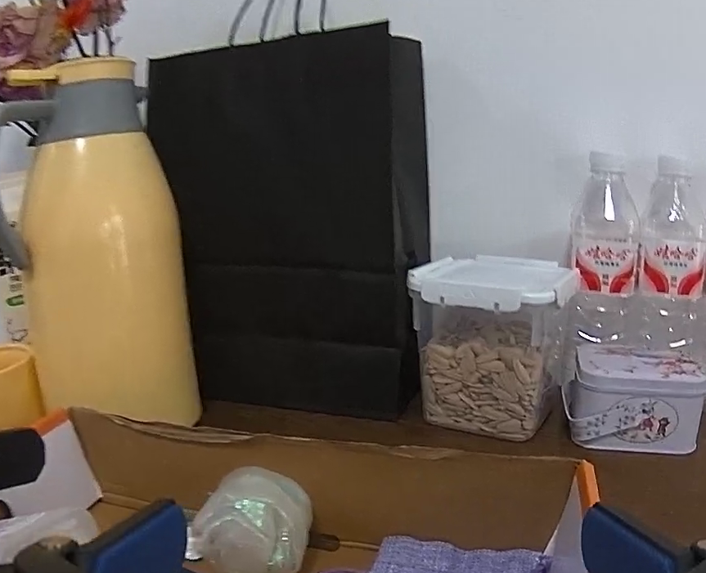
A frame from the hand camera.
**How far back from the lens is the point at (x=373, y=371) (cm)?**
approximately 50 centimetres

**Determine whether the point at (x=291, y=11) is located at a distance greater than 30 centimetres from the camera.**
yes

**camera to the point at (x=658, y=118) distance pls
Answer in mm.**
approximately 482 millimetres

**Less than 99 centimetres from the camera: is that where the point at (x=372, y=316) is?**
yes

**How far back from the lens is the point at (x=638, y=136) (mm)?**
approximately 492 millimetres

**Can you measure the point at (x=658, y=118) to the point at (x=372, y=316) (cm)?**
approximately 31 centimetres

